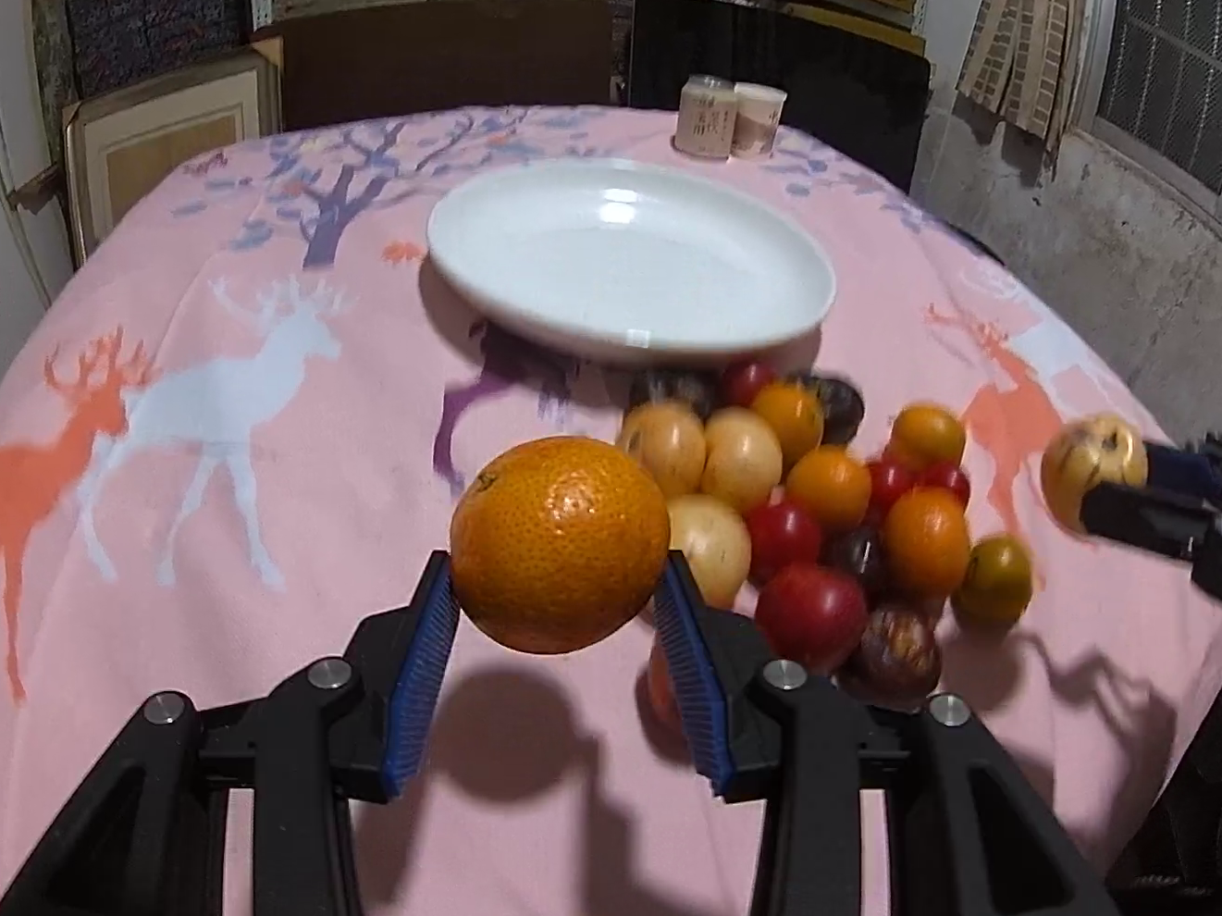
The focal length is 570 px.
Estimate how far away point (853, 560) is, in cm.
18.3
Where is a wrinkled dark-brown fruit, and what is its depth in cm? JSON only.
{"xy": [894, 666], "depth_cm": 15.5}
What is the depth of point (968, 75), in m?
1.091
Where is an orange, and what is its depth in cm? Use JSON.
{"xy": [561, 533], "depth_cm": 9.9}
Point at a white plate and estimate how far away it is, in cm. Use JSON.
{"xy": [617, 261], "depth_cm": 36.2}
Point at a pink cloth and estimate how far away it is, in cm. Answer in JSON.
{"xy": [314, 412], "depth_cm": 25.4}
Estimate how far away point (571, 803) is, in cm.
14.2
